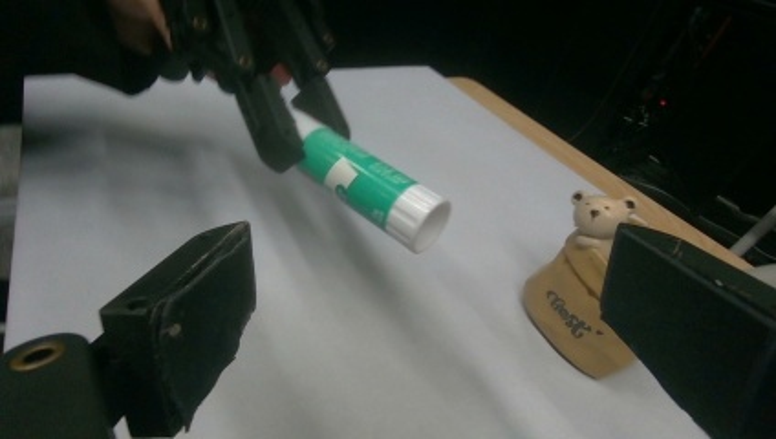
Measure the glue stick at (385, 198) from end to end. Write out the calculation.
True size: about 7.1 cm
Endpoints: (304, 147), (440, 232)
Size in pixels = sqrt((440 - 304)^2 + (232 - 147)^2) = 160 px
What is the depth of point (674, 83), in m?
1.71
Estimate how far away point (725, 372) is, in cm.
6.1
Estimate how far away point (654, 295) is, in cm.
7.5
